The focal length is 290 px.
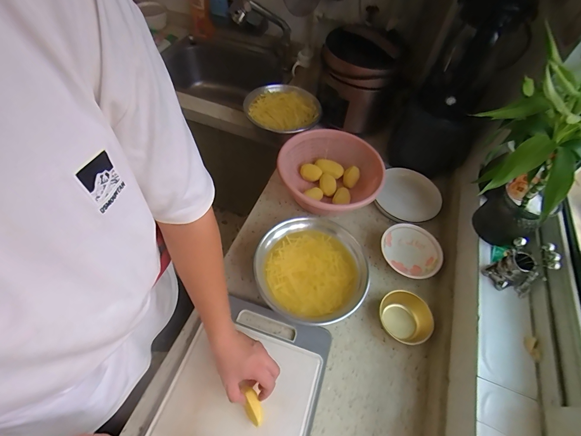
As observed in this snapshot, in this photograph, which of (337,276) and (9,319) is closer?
(9,319)

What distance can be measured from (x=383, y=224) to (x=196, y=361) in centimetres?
57.8

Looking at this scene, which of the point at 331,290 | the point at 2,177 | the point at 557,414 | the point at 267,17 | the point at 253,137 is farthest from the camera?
the point at 267,17

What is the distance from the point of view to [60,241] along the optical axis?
231mm

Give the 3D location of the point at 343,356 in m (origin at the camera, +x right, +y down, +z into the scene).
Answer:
(0.113, 0.297, 0.630)

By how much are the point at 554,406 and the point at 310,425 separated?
394 mm

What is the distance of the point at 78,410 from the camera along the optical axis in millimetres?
443

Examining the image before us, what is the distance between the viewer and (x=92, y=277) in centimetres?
27.7

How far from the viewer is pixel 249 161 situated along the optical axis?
3.400ft

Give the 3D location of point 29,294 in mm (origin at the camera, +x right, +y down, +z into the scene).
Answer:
(-202, 59, 227)

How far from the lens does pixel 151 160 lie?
0.309m

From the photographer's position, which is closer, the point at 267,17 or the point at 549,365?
the point at 549,365

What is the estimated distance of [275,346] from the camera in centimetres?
62.7

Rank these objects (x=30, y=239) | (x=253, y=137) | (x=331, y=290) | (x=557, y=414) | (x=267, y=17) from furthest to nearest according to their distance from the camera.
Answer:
(x=267, y=17), (x=253, y=137), (x=331, y=290), (x=557, y=414), (x=30, y=239)

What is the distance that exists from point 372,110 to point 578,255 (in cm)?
67.6

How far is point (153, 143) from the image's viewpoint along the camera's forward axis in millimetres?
300

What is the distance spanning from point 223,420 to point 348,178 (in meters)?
0.669

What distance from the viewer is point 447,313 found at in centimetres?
65.9

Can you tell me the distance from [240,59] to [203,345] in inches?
45.86

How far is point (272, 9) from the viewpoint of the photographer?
1102mm

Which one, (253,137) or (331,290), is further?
(253,137)

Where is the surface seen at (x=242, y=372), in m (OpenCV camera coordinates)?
(-0.083, 0.266, 0.503)

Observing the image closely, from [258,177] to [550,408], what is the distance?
0.890m
